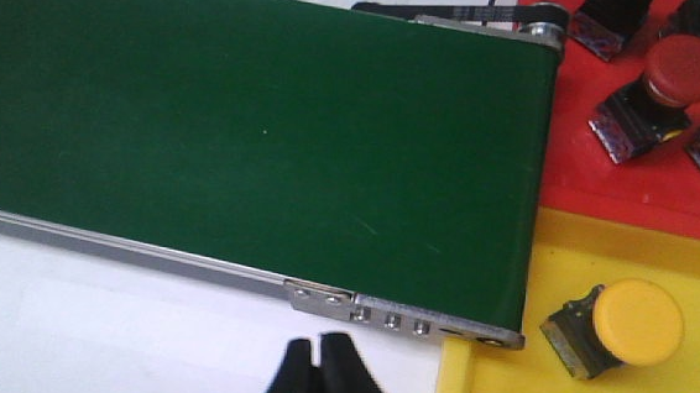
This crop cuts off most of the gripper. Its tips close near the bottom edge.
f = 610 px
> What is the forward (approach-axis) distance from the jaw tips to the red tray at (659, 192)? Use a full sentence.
Projected onto the approach axis, the distance from the fingertips to the red tray comes to 24.8 cm.
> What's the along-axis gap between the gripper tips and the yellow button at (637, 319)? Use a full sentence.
In the pointing direction, the distance still to close between the jaws and the yellow button at (637, 319) is 14.0 cm.
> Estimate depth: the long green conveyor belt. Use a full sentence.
The depth of the long green conveyor belt is 30.9 cm.
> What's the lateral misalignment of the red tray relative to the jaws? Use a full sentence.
The lateral move that lines the hand up with the red tray is 19.9 cm to the right.
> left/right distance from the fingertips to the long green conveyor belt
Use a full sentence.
The off-center distance of the long green conveyor belt from the gripper centerline is 2.3 cm to the left.
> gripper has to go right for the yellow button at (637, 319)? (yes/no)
yes
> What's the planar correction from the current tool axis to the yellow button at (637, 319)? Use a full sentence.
To line the gripper up with the yellow button at (637, 319) in its own frame, it should move 13.8 cm to the right and 6.5 cm down.
